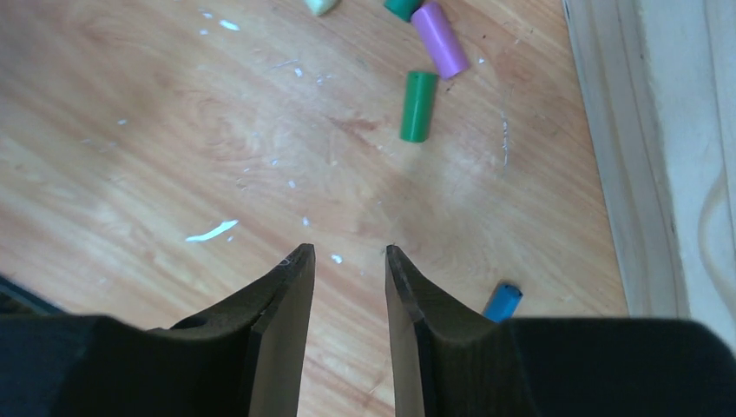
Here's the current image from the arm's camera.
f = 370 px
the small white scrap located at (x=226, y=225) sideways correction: 70 millimetres left
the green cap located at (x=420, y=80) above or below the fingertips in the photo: above
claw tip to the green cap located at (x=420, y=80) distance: 79 millimetres
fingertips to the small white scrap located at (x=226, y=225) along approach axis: 43 millimetres
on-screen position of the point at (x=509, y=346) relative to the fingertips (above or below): below
